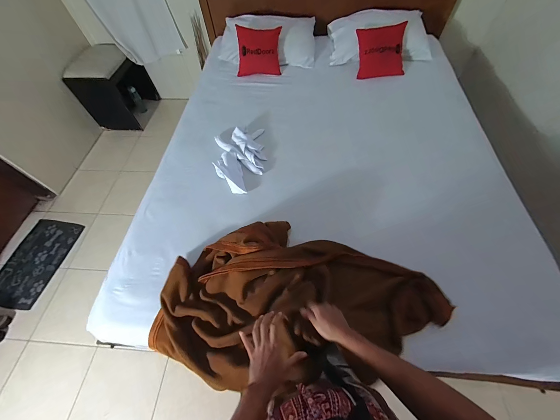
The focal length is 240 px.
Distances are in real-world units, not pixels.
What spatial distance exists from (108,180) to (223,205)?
1.430m

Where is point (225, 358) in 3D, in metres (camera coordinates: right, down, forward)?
(-0.144, 0.395, 0.626)

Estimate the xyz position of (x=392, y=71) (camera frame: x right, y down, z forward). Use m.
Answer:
(0.694, -0.850, 1.446)

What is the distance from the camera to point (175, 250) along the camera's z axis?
0.913 meters

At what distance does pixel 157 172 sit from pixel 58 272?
43.36 inches

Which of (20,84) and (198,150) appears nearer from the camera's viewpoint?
(198,150)

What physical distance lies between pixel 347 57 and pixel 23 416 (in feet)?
8.899

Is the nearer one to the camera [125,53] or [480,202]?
[480,202]

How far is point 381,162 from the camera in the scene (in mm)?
1129

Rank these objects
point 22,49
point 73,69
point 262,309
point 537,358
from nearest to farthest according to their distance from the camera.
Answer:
point 262,309
point 537,358
point 22,49
point 73,69

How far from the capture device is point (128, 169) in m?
1.911

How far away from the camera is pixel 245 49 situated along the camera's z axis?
1430 millimetres

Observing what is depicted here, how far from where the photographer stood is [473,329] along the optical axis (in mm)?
924

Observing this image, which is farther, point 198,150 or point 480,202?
point 198,150

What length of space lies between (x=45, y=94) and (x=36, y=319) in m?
1.620

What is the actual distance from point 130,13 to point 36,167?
1.361 m

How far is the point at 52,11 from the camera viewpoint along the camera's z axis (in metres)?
1.783

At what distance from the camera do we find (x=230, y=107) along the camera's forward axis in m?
1.265

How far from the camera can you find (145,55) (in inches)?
82.80

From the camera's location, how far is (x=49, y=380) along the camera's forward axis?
1.291 metres

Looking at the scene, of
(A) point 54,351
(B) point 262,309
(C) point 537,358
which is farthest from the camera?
(A) point 54,351

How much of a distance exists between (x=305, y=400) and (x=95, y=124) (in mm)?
2678

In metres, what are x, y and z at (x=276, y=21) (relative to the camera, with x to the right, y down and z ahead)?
(-0.026, -1.279, 1.595)
